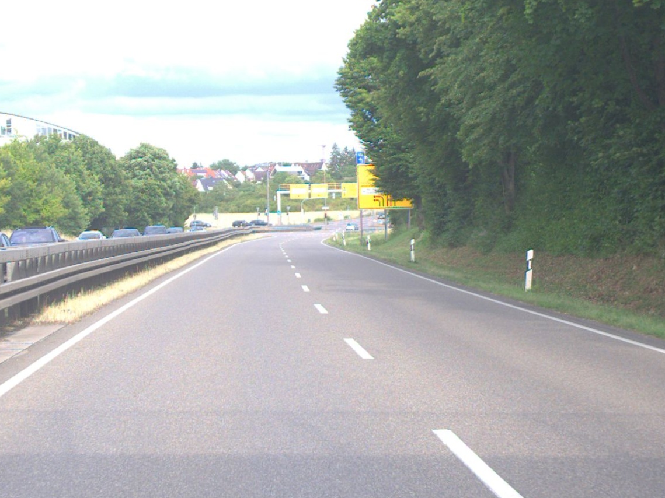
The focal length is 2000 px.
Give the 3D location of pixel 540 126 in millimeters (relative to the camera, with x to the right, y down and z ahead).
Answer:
(6954, -4050, 67064)

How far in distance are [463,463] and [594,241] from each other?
4712cm

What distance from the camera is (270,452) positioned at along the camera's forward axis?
43.5 ft

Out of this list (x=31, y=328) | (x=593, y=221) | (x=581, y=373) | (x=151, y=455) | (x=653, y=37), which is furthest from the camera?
(x=593, y=221)

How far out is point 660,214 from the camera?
4973 cm

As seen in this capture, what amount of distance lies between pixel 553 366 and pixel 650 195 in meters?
31.2

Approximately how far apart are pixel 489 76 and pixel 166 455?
5570 cm

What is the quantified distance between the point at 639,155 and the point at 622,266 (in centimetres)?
525

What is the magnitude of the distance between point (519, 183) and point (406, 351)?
2229 inches

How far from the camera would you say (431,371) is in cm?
2061

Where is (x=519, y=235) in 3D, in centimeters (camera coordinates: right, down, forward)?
(741, -55, 7980)

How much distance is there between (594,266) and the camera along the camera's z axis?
56.1 metres

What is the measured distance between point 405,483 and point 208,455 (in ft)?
5.72

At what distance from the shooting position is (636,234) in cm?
5223

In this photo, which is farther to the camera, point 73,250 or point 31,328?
point 73,250

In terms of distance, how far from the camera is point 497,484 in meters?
11.7

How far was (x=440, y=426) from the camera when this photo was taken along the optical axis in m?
14.9

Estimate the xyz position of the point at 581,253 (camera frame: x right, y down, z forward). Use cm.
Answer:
(765, 14, 6199)

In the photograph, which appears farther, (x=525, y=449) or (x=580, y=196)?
(x=580, y=196)

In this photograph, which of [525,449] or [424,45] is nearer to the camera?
[525,449]

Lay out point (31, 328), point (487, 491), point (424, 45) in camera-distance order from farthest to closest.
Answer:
point (424, 45)
point (31, 328)
point (487, 491)

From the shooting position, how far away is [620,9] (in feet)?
128

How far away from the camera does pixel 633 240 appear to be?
5387 cm
